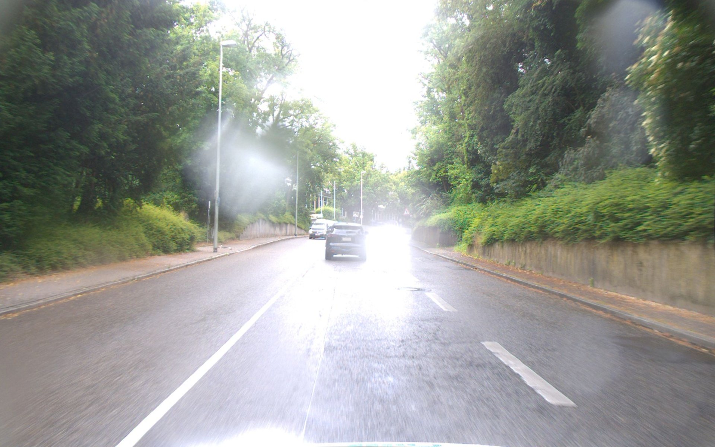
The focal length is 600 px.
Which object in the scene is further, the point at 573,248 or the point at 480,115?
the point at 480,115

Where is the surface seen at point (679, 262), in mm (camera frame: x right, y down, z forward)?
(6086, 775, 11566)

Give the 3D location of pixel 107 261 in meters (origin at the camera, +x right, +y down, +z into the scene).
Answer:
(-8.46, 1.31, 19.84)

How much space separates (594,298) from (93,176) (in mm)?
17410

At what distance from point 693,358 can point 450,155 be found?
4068 centimetres

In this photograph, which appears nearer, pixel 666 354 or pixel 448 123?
pixel 666 354

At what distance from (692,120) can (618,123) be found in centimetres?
493

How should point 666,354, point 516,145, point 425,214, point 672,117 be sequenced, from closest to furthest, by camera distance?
1. point 666,354
2. point 672,117
3. point 516,145
4. point 425,214

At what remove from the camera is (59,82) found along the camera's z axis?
44.9 ft

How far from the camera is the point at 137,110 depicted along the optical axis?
20979mm

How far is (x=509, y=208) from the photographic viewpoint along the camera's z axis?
2443 centimetres

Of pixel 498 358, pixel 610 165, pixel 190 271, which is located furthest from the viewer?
pixel 190 271

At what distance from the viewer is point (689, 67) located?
10902 mm

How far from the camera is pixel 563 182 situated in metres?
19.8

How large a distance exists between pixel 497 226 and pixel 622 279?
10.9 meters

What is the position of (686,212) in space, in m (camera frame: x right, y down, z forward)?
(6.01, -0.14, 11.17)

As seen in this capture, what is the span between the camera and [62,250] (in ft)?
55.8

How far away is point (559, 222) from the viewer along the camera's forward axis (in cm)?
1757

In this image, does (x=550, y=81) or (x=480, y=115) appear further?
(x=480, y=115)

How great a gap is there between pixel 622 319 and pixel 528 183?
15079 millimetres

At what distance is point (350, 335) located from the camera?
8.49 metres

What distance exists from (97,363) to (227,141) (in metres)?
31.8

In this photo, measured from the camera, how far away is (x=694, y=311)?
10.8 metres
